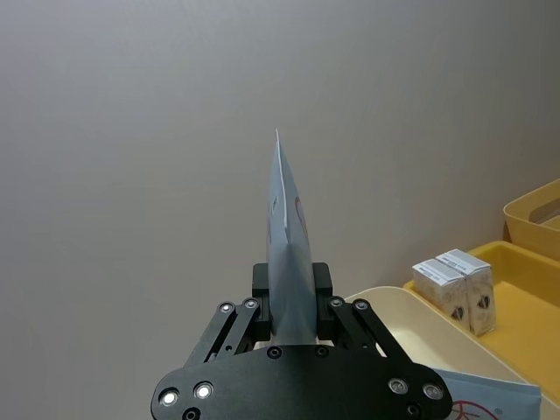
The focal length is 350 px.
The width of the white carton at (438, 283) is 51 mm.
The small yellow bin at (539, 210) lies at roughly 540 mm from the camera.
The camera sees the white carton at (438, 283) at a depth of 429 mm.
